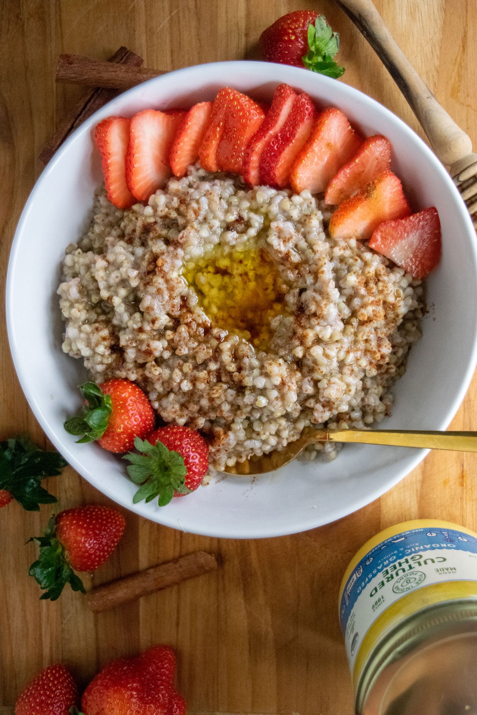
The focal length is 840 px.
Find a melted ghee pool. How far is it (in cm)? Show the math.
Pixel: (239, 291)
Endpoints: (205, 256), (272, 333)
Apparent span = sqrt((272 - 205)^2 + (333 - 256)^2) = 102 px
Actual span ≈ 4.5 cm
Distance from the camera = focal length * actual span / apparent span = 840 * 4.5 / 102 = 37.1 cm
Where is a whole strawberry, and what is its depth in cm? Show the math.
Pixel: (75, 546)
Endpoints: (38, 583), (112, 508)
Apparent span = sqrt((112 - 38)^2 + (583 - 508)^2) = 105 px
Actual span ≈ 4.9 cm
Distance from the camera = focal length * actual span / apparent span = 840 * 4.9 / 105 = 39.2 cm
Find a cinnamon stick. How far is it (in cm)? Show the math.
Pixel: (151, 580)
Endpoints: (88, 603), (215, 558)
Apparent span = sqrt((215 - 88)^2 + (603 - 558)^2) = 135 px
Actual span ≈ 6.5 cm
Distance from the camera = focal length * actual span / apparent span = 840 * 6.5 / 135 = 40.4 cm
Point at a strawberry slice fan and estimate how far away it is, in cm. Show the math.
Pixel: (272, 162)
Endpoints: (101, 122), (433, 214)
Apparent span = sqrt((433 - 101)^2 + (214 - 122)^2) = 345 px
Actual span ≈ 14.7 cm
Distance from the camera = focal length * actual span / apparent span = 840 * 14.7 / 345 = 35.8 cm
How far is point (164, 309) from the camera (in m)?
0.360
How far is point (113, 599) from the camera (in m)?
0.405
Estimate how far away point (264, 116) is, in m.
0.363
